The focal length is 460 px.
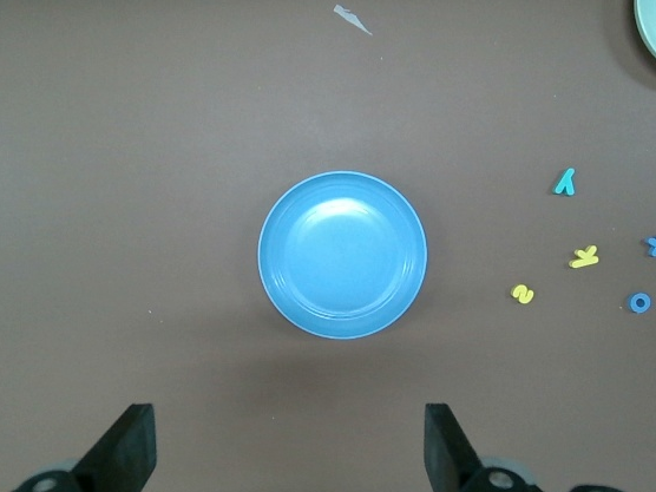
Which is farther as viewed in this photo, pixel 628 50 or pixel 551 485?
pixel 551 485

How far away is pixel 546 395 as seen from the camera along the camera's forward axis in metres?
0.580

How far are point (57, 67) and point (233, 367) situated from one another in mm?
418

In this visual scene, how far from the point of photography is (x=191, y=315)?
559 millimetres

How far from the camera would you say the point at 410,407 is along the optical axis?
576 mm

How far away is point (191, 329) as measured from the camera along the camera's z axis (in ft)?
1.839

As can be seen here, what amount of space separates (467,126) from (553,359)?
0.309 metres

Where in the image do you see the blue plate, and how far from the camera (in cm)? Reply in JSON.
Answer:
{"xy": [342, 255], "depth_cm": 55.2}

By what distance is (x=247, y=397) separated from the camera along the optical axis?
569mm

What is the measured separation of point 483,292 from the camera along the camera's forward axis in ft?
1.861

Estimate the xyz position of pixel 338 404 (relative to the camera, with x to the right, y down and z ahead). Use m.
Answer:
(0.012, 0.198, 0.573)

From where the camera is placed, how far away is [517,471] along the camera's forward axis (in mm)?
585

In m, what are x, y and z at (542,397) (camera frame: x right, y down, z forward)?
(0.270, 0.190, 0.580)

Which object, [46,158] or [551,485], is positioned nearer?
[46,158]

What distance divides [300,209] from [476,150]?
8.82 inches

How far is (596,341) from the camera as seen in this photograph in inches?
22.67

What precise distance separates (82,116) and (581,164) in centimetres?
60.6
